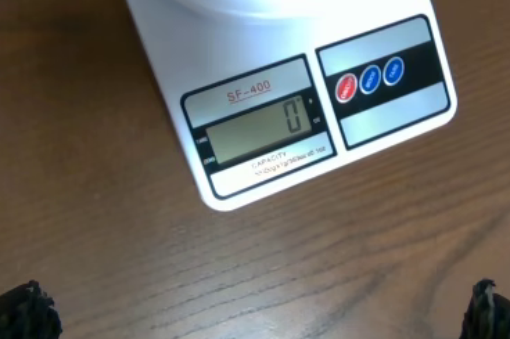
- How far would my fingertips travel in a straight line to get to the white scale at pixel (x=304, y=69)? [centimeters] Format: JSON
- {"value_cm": 15.6}
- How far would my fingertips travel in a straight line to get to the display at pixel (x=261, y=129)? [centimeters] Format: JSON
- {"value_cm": 13.8}
